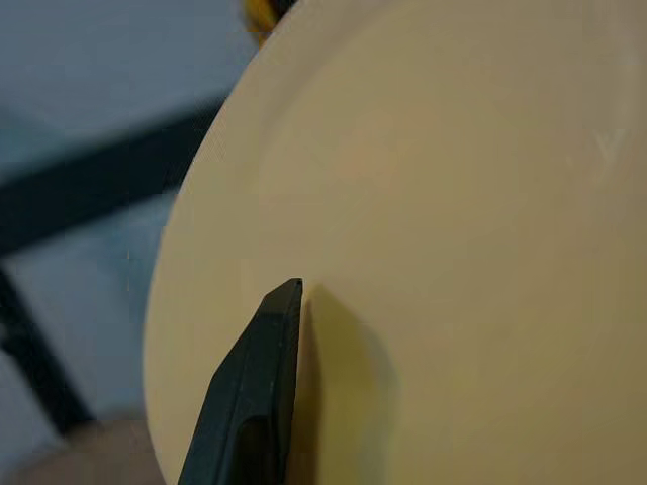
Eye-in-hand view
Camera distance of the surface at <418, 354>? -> 0.090 metres
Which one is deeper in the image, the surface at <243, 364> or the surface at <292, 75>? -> The surface at <292, 75>
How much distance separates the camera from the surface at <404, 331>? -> 0.094 metres
